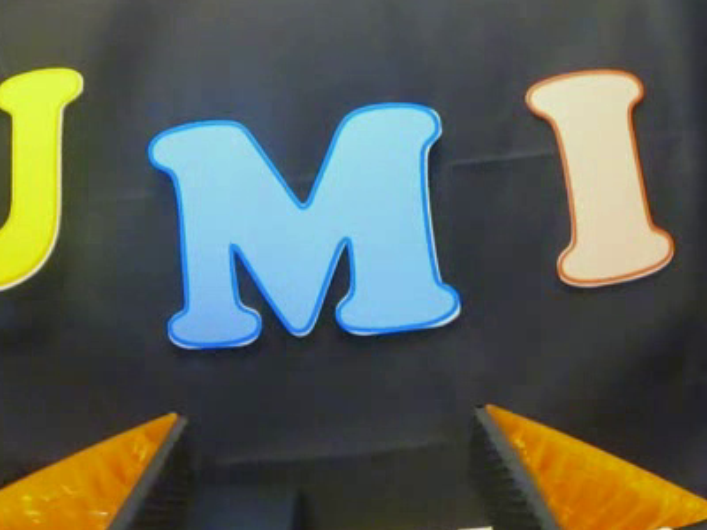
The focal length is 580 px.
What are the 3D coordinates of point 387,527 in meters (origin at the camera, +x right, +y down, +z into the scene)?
(0.049, 0.391, 0.664)

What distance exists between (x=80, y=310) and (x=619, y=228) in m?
0.629

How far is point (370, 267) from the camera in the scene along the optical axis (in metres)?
0.601

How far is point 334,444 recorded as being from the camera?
24.43 inches

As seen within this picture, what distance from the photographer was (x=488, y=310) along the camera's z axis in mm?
615

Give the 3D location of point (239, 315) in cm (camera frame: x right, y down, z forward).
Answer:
(-12.1, 6.3, 59.7)

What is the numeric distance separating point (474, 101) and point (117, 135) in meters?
0.407

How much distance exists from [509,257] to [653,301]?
8.01 inches

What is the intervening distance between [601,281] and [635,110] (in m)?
0.239

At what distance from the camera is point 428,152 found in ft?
1.970

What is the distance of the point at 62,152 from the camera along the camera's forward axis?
57.6 cm

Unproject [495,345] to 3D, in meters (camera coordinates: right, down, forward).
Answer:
(0.160, 0.106, 0.619)

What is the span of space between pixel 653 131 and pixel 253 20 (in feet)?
1.662

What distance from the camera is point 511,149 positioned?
23.78 inches

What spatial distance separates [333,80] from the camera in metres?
0.589

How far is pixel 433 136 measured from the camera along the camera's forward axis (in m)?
0.597

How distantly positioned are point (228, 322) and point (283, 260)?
0.097 m

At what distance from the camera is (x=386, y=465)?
2.078 feet
